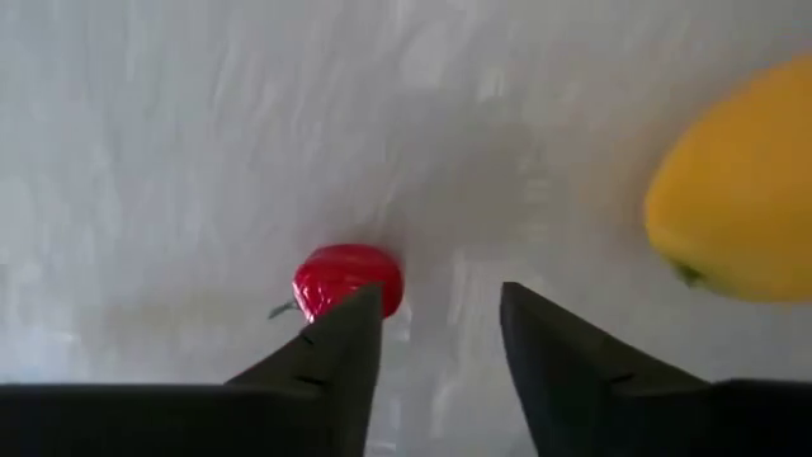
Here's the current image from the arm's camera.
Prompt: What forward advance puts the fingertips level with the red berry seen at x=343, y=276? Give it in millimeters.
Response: 26 millimeters

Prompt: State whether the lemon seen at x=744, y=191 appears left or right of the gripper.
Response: right

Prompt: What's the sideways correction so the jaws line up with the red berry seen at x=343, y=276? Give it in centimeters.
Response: 3.2 centimeters to the left

